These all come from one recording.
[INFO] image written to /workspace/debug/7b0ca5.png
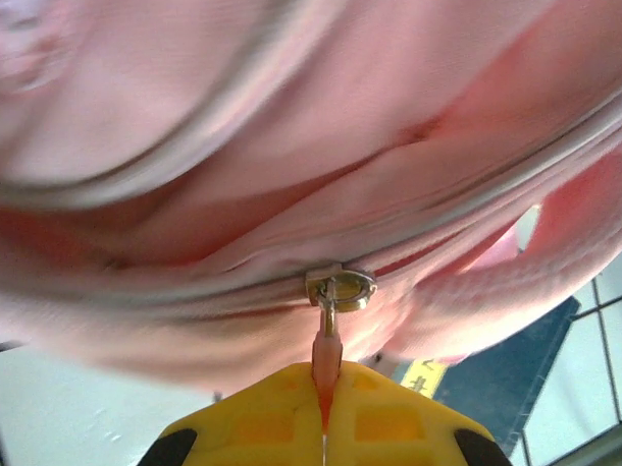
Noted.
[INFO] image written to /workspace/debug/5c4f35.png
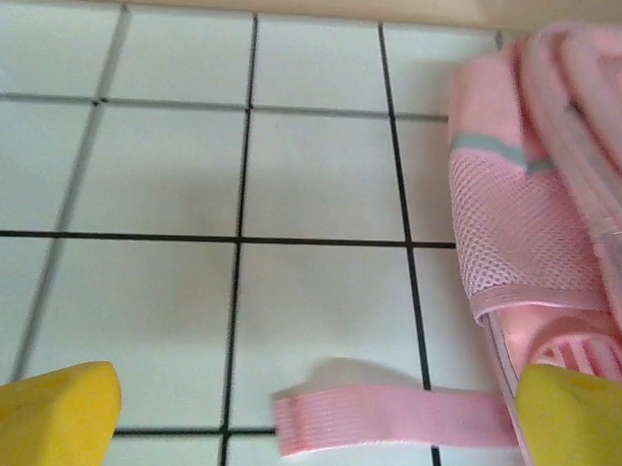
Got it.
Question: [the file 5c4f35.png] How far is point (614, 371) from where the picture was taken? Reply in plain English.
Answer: From the lens, point (614, 371) is about 15.9 centimeters away.

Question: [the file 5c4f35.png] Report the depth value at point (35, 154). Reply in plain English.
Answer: Looking through the camera, point (35, 154) is about 24.7 centimeters away.

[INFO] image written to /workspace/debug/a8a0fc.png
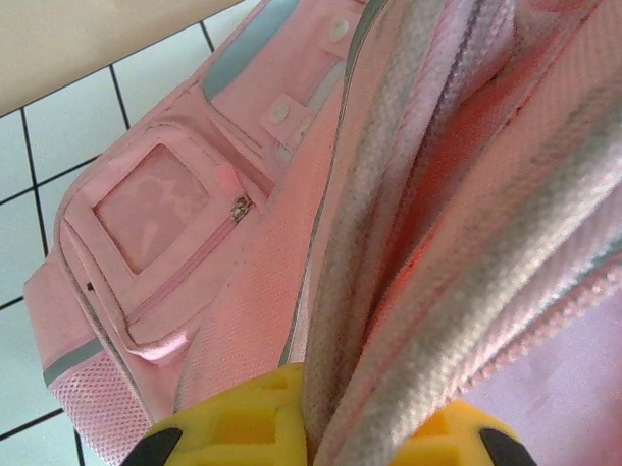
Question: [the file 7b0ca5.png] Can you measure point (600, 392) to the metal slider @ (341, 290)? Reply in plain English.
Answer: The distance separating point (600, 392) and the metal slider @ (341, 290) is roughly 33.8 centimeters.

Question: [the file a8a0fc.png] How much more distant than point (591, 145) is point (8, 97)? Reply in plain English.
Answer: The range offset of point (8, 97) beyond point (591, 145) is 34.6 centimeters.

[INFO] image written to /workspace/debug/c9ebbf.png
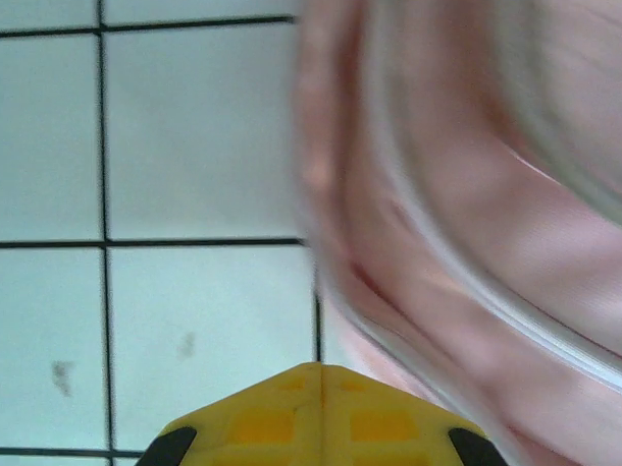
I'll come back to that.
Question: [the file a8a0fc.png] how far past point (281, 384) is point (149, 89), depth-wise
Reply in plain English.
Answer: The additional distance from the camera to point (149, 89), beyond point (281, 384), is 30.0 centimeters.

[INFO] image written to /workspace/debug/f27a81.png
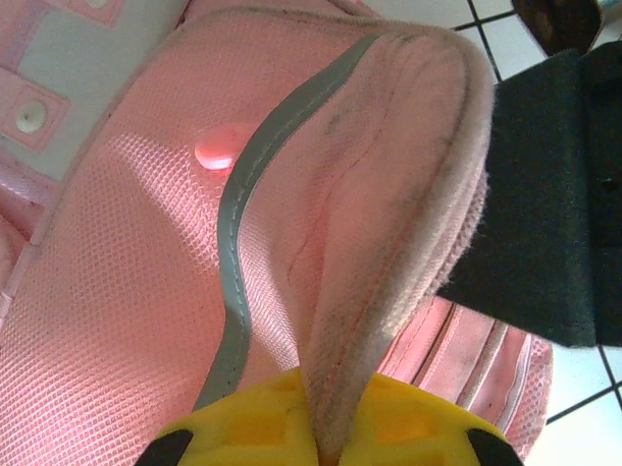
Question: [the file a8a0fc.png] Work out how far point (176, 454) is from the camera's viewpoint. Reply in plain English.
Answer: Point (176, 454) is at a depth of 5.7 centimeters.

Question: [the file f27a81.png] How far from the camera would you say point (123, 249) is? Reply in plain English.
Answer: Point (123, 249) is at a depth of 19.1 centimeters.

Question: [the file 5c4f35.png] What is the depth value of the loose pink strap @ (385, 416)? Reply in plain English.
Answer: Relative to the camera, the loose pink strap @ (385, 416) sits at a depth of 19.3 centimeters.

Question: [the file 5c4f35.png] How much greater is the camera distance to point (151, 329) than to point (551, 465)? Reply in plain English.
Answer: The difference in camera distance, point (151, 329) minus point (551, 465), is 12.2 centimeters.

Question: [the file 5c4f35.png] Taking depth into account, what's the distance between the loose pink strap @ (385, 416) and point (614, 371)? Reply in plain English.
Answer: The 3D distance between the loose pink strap @ (385, 416) and point (614, 371) comes to 9.8 centimeters.

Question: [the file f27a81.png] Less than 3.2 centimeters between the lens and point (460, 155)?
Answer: No.

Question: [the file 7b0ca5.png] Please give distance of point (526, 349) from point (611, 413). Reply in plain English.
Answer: The actual distance between point (526, 349) and point (611, 413) is close to 11.5 centimeters.

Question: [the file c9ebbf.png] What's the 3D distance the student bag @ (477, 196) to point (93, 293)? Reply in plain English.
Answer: Point (93, 293) lies at a distance from the student bag @ (477, 196) of about 18.0 centimeters.

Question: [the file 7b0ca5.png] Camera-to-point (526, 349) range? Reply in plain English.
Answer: The range from the camera to point (526, 349) is 28.4 centimeters.

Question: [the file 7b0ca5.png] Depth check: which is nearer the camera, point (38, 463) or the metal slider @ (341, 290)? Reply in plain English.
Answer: Measured from the camera, the closer of point (38, 463) and the metal slider @ (341, 290) is the metal slider @ (341, 290).

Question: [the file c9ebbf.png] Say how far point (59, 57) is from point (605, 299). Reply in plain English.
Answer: A straight line from point (59, 57) to point (605, 299) would be 26.9 centimeters long.

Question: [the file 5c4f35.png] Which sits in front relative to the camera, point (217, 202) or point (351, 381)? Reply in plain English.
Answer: Looking at point (217, 202) and point (351, 381), the camera sits closer to point (351, 381).

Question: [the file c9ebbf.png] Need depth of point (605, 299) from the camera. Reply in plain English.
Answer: From where the picture was taken, point (605, 299) is about 16.9 centimeters away.

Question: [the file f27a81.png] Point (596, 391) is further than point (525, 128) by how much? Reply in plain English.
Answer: The front-to-back separation from point (525, 128) back to point (596, 391) is 21.7 centimeters.

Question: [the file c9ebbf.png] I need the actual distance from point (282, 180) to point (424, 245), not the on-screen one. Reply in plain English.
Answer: Between point (282, 180) and point (424, 245), the distance is 6.9 centimeters.

